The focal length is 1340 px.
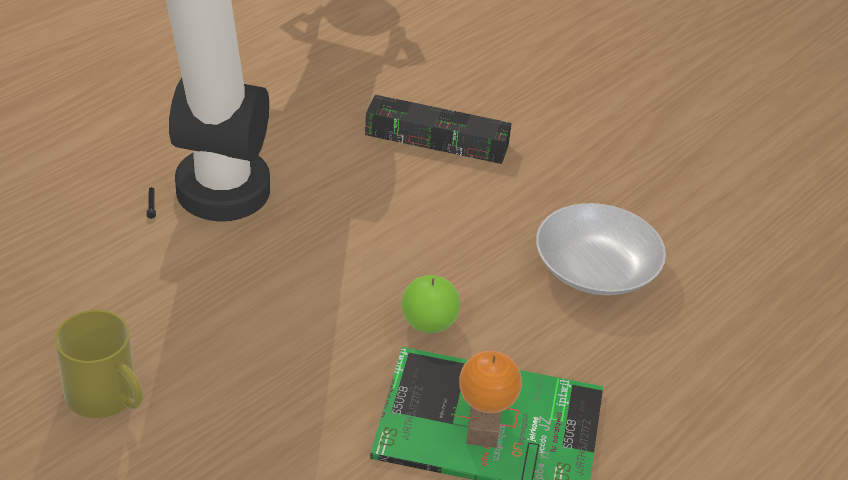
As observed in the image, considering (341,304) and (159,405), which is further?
(341,304)

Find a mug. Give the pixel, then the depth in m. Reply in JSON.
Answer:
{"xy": [101, 377], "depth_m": 1.472}

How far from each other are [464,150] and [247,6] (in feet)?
1.612

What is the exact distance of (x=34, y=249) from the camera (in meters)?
1.709

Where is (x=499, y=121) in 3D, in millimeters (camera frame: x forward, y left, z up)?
(1905, -107, 168)

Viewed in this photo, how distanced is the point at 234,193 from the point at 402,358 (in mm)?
341

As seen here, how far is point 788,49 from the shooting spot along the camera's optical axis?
2.166m

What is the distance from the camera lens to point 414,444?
1.505 metres

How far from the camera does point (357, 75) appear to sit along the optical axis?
2034 millimetres

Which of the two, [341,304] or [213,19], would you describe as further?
[341,304]

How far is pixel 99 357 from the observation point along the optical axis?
61.44 inches

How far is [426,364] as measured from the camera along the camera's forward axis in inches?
62.81

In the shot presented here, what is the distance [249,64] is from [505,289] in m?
0.591

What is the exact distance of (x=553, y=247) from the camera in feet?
5.767

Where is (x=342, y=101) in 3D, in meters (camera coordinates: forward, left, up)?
(1.983, 0.120, 0.204)

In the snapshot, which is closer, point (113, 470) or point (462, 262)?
point (113, 470)

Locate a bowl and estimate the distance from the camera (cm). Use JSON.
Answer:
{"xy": [600, 248], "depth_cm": 177.6}

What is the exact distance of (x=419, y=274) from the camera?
1.722 m

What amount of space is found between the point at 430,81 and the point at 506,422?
676 millimetres
